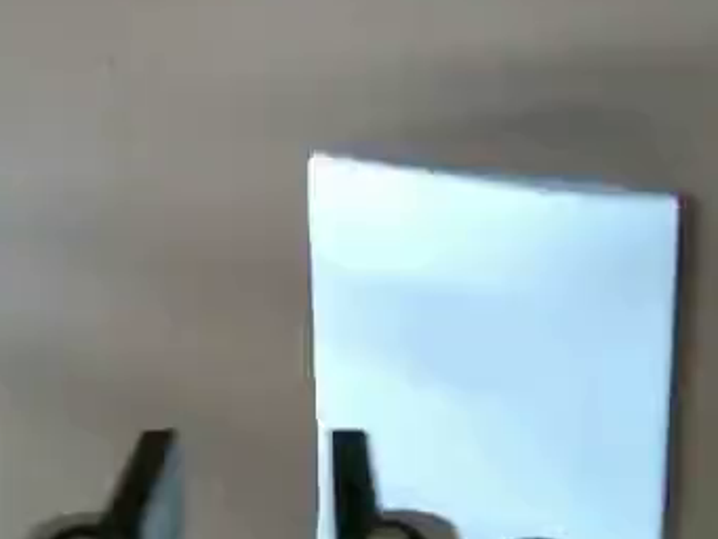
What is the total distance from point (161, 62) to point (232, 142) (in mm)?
58

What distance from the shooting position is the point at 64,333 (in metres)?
0.47

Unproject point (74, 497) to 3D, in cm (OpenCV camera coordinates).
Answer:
(-17.2, 13.7, 49.8)

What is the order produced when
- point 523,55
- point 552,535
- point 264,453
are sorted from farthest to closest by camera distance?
point 264,453, point 552,535, point 523,55

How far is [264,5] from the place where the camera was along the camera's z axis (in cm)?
33.6

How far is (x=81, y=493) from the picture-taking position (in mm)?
494

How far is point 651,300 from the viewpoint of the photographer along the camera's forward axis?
27.0 centimetres

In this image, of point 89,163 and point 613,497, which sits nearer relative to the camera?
point 613,497

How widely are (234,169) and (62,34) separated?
0.462ft

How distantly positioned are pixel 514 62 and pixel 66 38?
0.25 m

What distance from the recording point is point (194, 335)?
0.40 meters

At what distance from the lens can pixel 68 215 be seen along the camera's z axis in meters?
0.45

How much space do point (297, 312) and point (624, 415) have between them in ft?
0.46

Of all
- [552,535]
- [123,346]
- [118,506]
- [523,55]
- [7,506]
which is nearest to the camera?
[118,506]

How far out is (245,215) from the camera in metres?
0.37

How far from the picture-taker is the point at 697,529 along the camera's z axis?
0.28 meters

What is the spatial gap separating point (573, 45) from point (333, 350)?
0.16m

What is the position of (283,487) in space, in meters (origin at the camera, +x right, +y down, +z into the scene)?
(-0.036, 0.100, 0.390)

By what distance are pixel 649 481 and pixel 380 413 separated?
10.6cm

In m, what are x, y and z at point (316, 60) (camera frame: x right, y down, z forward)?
(-0.017, -0.086, 0.326)

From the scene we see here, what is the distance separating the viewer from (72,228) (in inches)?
17.57

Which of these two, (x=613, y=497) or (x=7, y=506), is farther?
(x=7, y=506)
